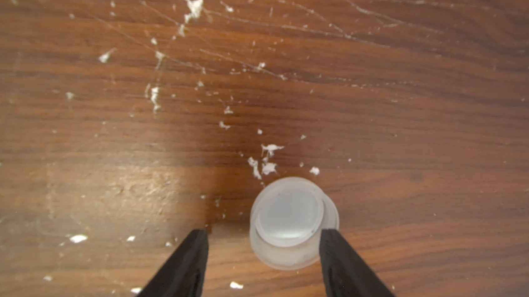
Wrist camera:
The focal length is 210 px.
The gripper's vertical error to the white cap, expressed in its own frame, is 3 mm up.
Centering the tool tip on the white cap calls for a sideways translation of 19 mm to the right.
The white cap lies ahead of the gripper tips, along the gripper axis, by 15 mm.
